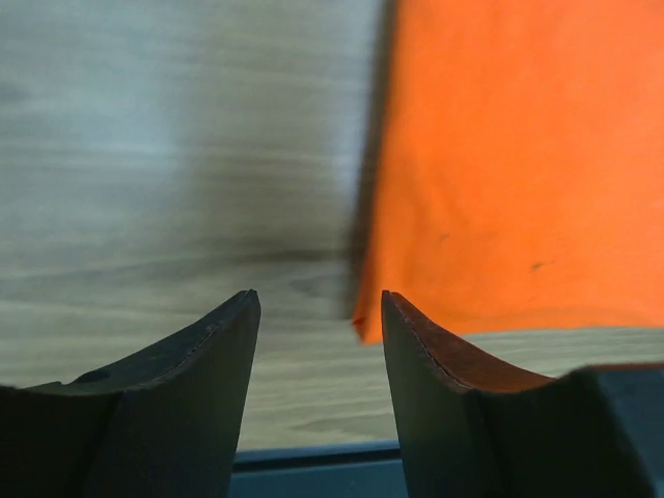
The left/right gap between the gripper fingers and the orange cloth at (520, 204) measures 83 mm to the right.
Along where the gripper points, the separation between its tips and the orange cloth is 40 mm.
